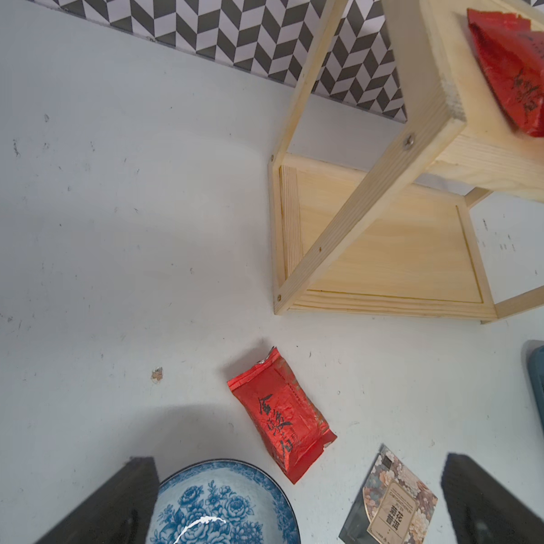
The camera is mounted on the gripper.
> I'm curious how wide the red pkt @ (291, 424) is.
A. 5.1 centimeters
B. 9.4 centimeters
A
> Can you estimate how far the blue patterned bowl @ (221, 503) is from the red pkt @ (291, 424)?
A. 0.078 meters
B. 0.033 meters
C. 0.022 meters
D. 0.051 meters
A
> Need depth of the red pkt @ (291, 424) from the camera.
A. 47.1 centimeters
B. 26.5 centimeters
B
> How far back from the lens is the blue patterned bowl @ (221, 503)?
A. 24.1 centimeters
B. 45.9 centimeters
A
